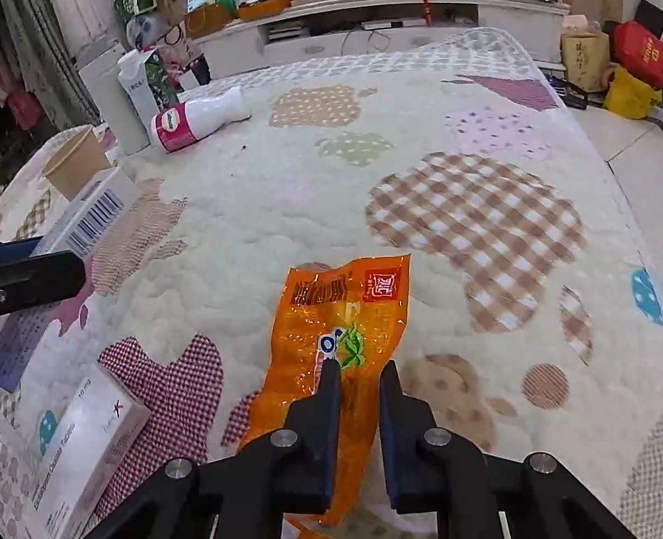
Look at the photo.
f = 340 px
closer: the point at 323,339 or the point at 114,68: the point at 323,339
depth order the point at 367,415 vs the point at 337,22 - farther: the point at 337,22
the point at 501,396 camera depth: 12.5 centimeters
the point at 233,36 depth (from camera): 152.0 centimeters
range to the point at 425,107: 28.5 centimeters
